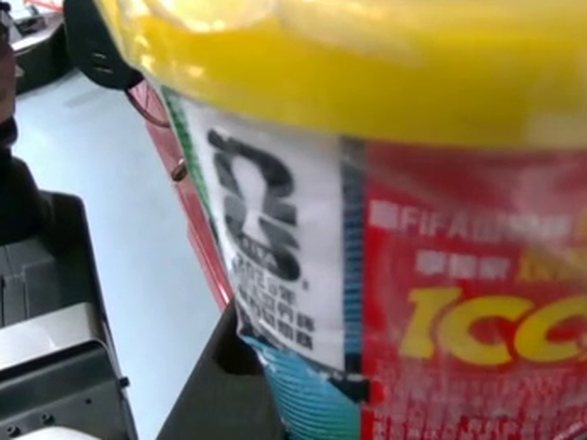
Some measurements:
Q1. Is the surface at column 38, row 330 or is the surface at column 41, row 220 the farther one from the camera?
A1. The surface at column 41, row 220.

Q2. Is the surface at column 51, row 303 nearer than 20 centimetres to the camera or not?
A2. No.

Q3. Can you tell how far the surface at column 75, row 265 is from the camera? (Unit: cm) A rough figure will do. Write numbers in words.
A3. Fifty-eight centimetres.

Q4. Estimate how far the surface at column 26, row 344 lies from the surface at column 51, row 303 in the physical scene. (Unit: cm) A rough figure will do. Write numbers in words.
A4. Five centimetres.

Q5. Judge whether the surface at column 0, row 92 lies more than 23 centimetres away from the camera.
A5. Yes.

